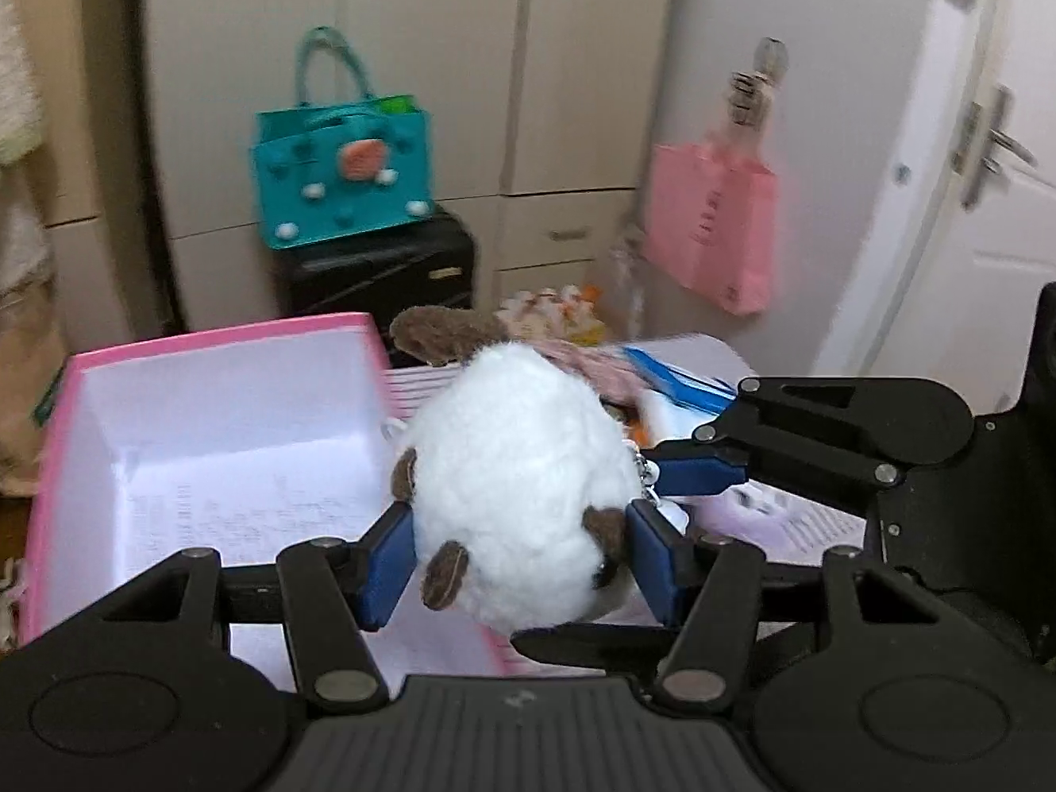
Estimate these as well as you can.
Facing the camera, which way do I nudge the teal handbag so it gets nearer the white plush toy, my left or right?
left
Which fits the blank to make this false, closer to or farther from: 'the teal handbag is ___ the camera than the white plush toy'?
closer to
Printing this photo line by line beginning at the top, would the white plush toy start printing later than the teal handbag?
yes
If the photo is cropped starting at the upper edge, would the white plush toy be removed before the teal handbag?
no
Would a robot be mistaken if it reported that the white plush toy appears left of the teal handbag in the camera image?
yes
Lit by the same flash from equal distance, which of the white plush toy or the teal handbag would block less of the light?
the white plush toy
